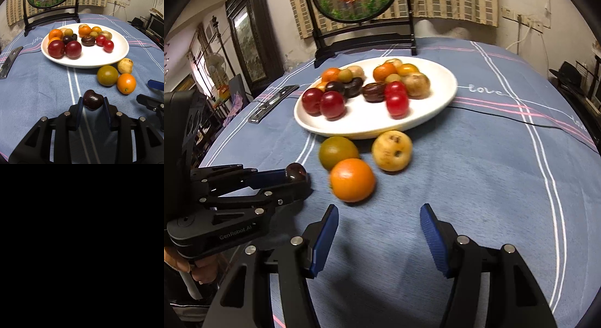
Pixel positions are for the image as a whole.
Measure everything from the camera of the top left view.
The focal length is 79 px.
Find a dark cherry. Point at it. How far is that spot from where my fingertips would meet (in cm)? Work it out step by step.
Where the fingertips would meet: at (92, 99), depth ~ 13.1 cm
Dark cherry: at (93, 100), depth ~ 10.7 cm
Ahead = object depth - fingertip depth = 10.7 - 13.1 = -2.4 cm
Right of the fingertips ~ 0.1 cm
Down from the fingertips ~ -0.4 cm
Distance = sqrt(ahead**2 + right**2 + down**2) = sqrt((-2.4)**2 + 0.1**2 + (-0.4)**2) = 2.4 cm
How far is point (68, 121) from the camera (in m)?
0.069
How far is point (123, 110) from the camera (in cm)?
12.3
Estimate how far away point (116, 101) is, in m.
0.133
